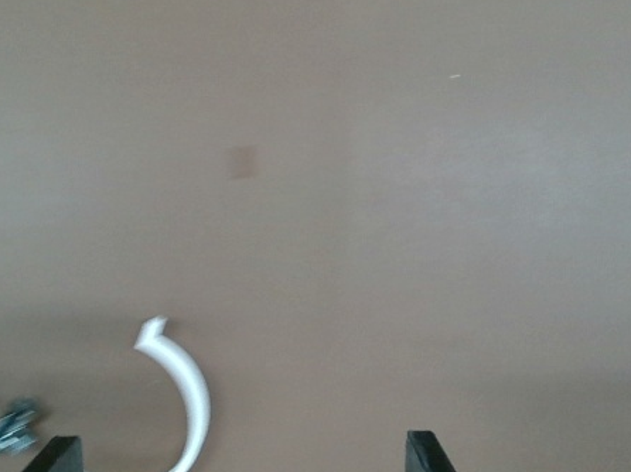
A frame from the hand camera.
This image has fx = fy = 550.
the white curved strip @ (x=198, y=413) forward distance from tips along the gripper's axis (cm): 33
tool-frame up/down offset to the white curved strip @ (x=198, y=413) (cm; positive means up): -13
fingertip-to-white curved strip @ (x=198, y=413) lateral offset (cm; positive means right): -7
